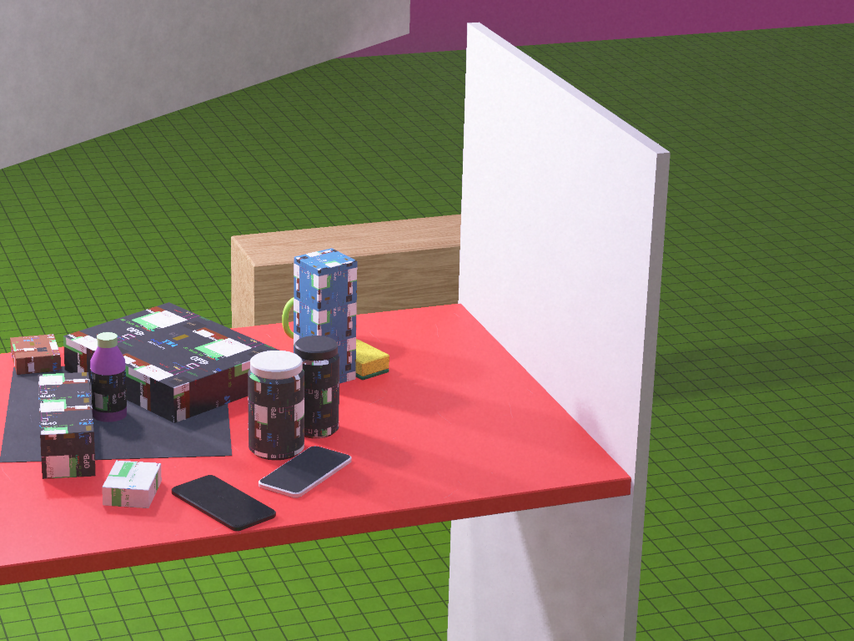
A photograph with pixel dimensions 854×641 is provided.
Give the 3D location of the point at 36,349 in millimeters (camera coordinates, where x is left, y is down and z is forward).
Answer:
(616, 45, 3373)

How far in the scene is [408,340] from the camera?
352.2 centimetres

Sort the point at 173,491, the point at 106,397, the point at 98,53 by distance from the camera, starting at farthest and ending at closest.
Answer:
the point at 98,53
the point at 106,397
the point at 173,491

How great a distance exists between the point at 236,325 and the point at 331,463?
188.5 cm

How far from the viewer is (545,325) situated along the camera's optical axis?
332.3 cm

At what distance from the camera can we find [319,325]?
3.288 meters

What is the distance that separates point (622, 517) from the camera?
3116mm

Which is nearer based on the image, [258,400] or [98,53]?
[258,400]

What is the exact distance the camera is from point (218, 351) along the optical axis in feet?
10.843

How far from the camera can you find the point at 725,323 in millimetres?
5662

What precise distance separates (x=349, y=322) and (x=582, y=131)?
0.494 metres

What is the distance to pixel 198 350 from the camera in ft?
10.856

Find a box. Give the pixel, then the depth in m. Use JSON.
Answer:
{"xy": [327, 303], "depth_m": 3.283}

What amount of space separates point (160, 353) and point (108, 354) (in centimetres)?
14.2

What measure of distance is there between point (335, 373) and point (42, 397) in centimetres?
42.7

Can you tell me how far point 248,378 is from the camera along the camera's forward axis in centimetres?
306.7

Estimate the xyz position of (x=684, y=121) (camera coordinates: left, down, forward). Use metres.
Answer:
(-0.886, -0.685, 7.367)

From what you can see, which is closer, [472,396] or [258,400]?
[258,400]
